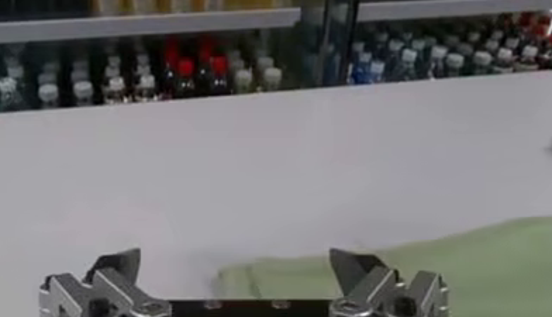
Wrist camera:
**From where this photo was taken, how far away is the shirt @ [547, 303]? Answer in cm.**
29.6 centimeters.

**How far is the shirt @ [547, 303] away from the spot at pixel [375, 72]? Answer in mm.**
917 millimeters.

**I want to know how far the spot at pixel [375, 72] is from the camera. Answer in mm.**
1162 millimeters.

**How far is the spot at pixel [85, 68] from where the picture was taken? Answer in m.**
1.026 meters.

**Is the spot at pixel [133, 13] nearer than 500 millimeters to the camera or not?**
No.

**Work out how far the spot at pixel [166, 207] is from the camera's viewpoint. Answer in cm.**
32.5 centimeters.

